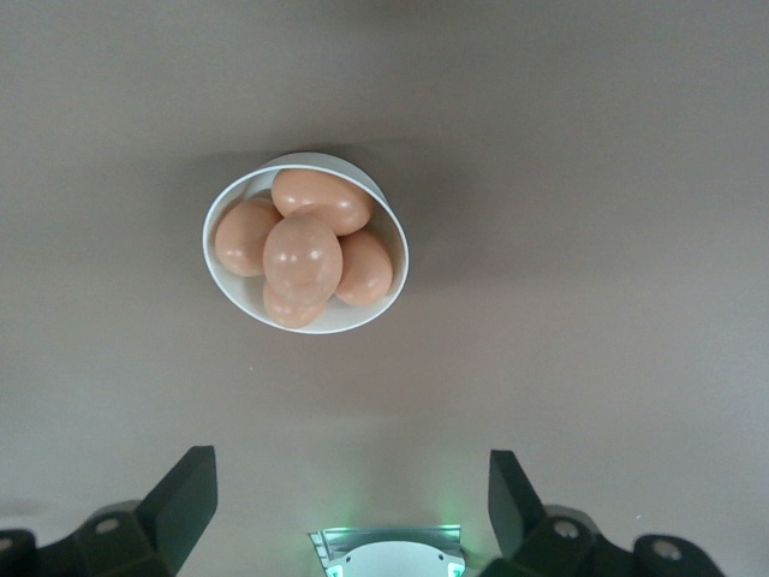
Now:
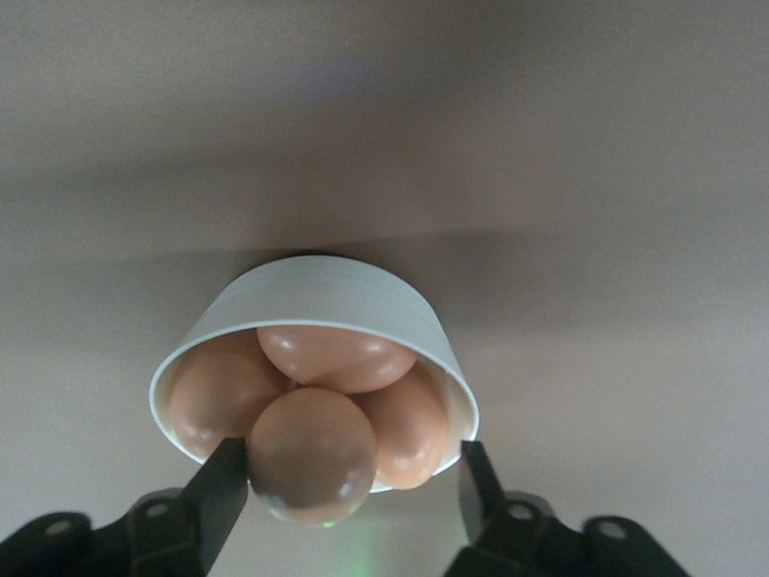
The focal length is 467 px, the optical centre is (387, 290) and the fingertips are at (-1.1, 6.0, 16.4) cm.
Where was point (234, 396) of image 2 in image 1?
[256, 231]
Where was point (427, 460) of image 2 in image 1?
[375, 289]
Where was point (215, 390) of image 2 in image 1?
[244, 227]
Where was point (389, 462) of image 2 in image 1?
[351, 286]
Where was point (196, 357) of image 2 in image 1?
[232, 210]
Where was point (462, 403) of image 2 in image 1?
[401, 256]
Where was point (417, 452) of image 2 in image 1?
[369, 282]
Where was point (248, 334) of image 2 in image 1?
[265, 199]
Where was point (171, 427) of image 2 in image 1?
[214, 258]
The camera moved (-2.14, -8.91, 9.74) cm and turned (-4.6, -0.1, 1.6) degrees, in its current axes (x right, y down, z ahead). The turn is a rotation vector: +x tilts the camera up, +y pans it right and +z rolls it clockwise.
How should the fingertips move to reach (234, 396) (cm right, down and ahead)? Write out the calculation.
Match in image 1: (256, 231)
Lens distortion: small
With the camera's turn undone = (256, 231) rotated by (4.6, 0.1, -1.6) degrees = (253, 196)
Parallax in y = 196 - 396 = -200 px
Pixels from centre = 196 - 290 = -94 px
Depth = (focal length × move down - pixels from centre × move ahead) / parallax = (467 × (-8.91) - (-94) × 9.74) / (-200) = (-4160.97 - (-915.56)) / (-200) = -3245.41 / (-200) = 16.2 cm
Right of the camera = (x - centre x) × depth / focal length = (234 - 387) × 16.2 / 467 = -5.3 cm
Down from the camera = (y - centre y) × depth / focal length = (396 - 290) × 16.2 / 467 = 3.7 cm
From the fingertips = (right, down, depth) - fingertips = (-5.3, 3.7, 16.2) - (-1.1, 6.0, 16.4) = (-4.2, -2.3, -0.2) cm
Would closing now pinch that exact spot? no
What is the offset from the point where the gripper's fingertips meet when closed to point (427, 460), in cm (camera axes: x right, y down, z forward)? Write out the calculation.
Match in image 1: (375, 289)
Lens distortion: small
With the camera's turn undone = (375, 289) rotated by (4.6, 0.1, -1.6) degrees = (375, 252)
Parallax in y = 252 - 460 = -208 px
Pixels from centre = 252 - 290 = -38 px
Depth = (focal length × move down - pixels from centre × move ahead) / parallax = (467 × (-8.91) - (-38) × 9.74) / (-208) = (-4160.97 - (-370.12)) / (-208) = -3790.85 / (-208) = 18.2 cm
Right of the camera = (x - centre x) × depth / focal length = (427 - 387) × 18.2 / 467 = 1.6 cm
Down from the camera = (y - centre y) × depth / focal length = (460 - 290) × 18.2 / 467 = 6.6 cm
From the fingertips = (right, down, depth) - fingertips = (1.6, 6.6, 18.2) - (-1.1, 6.0, 16.4) = (2.7, 0.6, 1.8) cm
Would closing now pinch that exact spot? no
